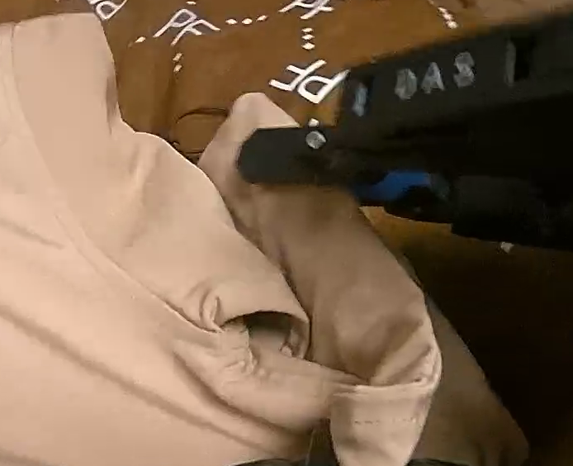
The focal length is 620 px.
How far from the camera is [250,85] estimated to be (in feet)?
0.960

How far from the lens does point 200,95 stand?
0.990 ft

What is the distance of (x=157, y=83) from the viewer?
1.038 ft

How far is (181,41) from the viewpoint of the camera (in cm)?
32.7

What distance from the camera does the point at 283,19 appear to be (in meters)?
0.322

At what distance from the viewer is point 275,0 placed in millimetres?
338

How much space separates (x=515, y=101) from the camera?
0.288 feet

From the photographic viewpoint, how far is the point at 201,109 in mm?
298
